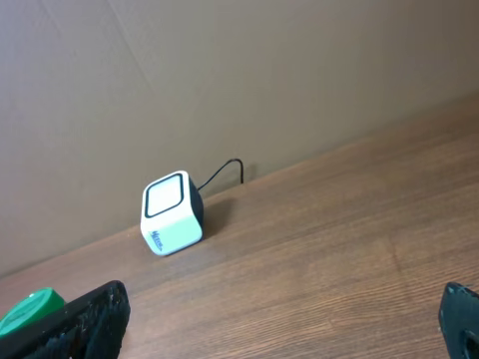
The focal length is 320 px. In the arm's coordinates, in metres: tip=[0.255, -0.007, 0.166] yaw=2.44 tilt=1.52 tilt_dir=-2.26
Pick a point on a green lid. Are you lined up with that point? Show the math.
Green lid: pixel (44, 300)
Spot straight below the gripper: below the image
Gap right in the image ≈ -0.346 m
Gap up in the image ≈ 0.197 m
Image right, in the arm's axes = (cos(yaw), sin(yaw)) = (cos(2.44), sin(2.44)) = (-0.764, 0.645)
Image up, in the arm's axes = (-sin(yaw), cos(yaw)) = (-0.645, -0.764)
Move = gap right × image right + gap up × image up = -0.346 × (-0.764, 0.645) + 0.197 × (-0.645, -0.764) = (0.137, -0.374) m
New position = tip + move = (0.255, -0.007) + (0.137, -0.374) = (0.392, -0.381) m
Length of the move = √(0.137² + (-0.374)²) = 0.398 m
Lined up (within 0.02 m)? 0.398 ≥ 0.02, so no
